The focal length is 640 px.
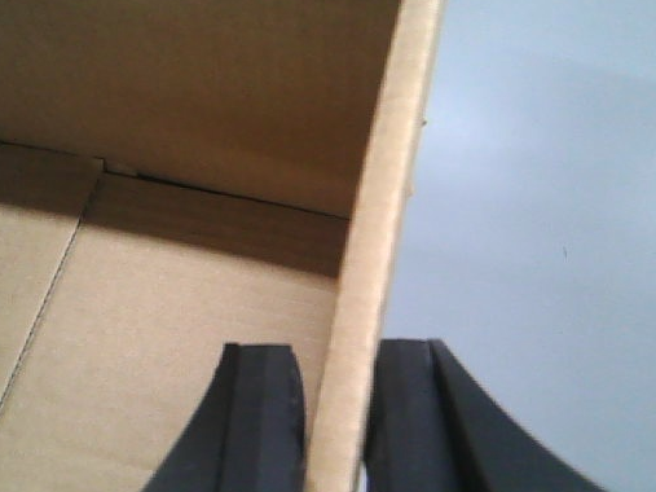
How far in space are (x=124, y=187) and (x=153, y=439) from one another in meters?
0.126

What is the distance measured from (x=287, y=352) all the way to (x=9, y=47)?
0.576 feet

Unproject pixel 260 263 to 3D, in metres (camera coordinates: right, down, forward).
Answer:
(-0.033, 0.008, 0.312)

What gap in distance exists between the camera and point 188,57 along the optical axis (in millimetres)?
194

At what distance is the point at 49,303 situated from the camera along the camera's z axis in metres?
0.310

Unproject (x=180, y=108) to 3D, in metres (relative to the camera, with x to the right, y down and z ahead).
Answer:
(-0.057, -0.054, 0.246)

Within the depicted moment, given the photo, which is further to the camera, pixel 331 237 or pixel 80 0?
pixel 331 237

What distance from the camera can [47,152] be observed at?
0.337 metres

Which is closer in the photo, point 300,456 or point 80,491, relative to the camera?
point 300,456

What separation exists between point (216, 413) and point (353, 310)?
0.026 metres

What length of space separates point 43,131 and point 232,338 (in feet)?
0.433

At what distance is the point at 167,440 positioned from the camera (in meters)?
0.290

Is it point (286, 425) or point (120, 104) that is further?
point (120, 104)

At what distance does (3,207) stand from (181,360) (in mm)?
129

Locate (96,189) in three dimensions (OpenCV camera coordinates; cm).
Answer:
(-12.0, -2.9, 33.0)

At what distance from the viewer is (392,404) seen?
0.311ft

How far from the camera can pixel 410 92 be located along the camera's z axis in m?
0.113

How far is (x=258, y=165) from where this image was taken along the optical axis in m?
0.277

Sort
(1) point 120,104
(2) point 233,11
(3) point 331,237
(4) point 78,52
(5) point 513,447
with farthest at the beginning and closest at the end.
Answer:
(3) point 331,237 > (1) point 120,104 > (4) point 78,52 > (2) point 233,11 > (5) point 513,447

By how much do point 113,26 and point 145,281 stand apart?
0.512 feet

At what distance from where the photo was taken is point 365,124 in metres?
0.228

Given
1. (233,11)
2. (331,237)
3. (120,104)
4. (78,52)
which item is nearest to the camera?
(233,11)

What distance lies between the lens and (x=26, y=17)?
191mm
